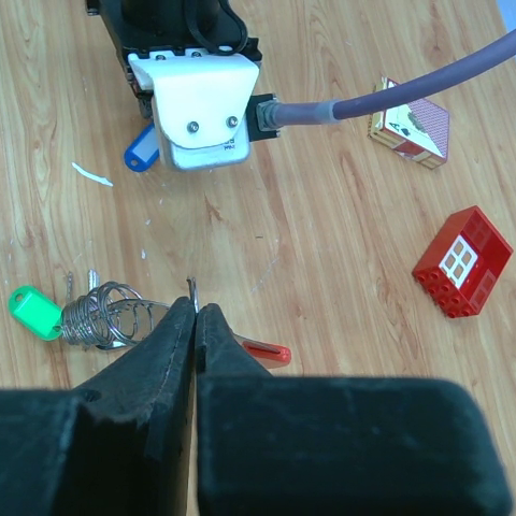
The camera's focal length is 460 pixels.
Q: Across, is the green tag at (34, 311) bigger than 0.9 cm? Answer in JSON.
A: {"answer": true}
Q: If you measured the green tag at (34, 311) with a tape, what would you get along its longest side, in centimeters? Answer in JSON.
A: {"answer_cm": 4.1}
